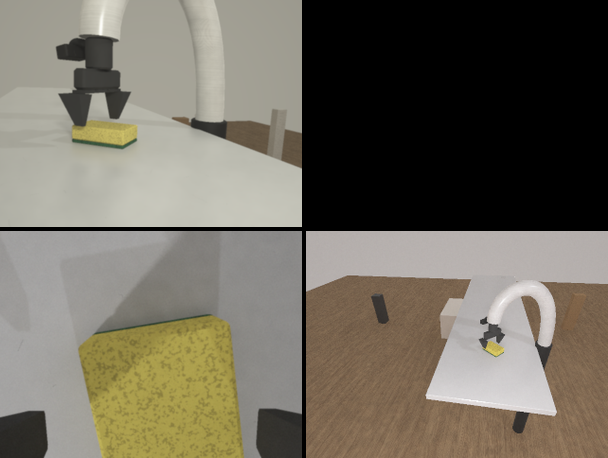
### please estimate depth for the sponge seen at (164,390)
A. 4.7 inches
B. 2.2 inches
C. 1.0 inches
A

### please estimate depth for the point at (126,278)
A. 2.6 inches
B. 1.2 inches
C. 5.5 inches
C

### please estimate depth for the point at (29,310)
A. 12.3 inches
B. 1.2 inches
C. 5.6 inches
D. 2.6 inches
C

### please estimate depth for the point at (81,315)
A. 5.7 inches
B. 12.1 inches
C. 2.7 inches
A

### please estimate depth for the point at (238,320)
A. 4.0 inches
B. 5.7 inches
B

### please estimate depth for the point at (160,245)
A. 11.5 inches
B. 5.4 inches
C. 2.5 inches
B

